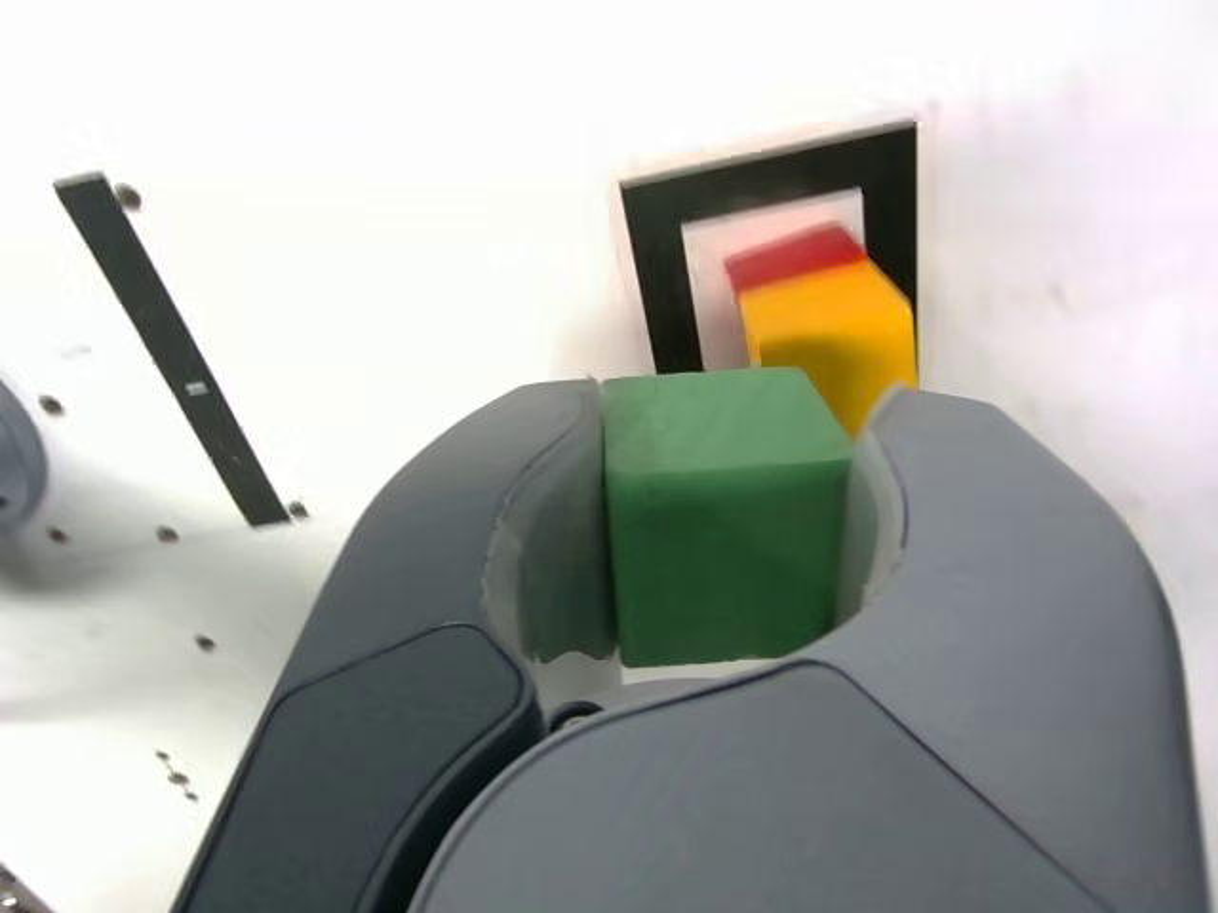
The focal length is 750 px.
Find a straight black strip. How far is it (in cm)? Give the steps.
Position in the image: (168, 345)
Opposite edges: (76, 178), (273, 521)
Size in pixels = √((273 - 76)² + (521 - 178)²) = 396 px
True size ≈ 14.6 cm
Distance from the camera = focal length · true size / size in pixels = 750 · 14.6 / 396 = 27.7 cm
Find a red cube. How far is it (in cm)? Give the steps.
Position in the image: (788, 255)
Opposite edges: (728, 274), (854, 239)
Size in pixels = √((854 - 728)² + (274 - 239)²) = 131 px
True size ≈ 4.2 cm
Distance from the camera = focal length · true size / size in pixels = 750 · 4.2 / 131 = 24.0 cm
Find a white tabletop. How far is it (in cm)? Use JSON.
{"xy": [421, 248], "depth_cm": 26.0}
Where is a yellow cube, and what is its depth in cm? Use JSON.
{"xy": [836, 330], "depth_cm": 18.4}
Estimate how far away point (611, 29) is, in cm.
22.4
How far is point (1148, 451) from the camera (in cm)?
29.2
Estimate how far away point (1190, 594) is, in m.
0.328
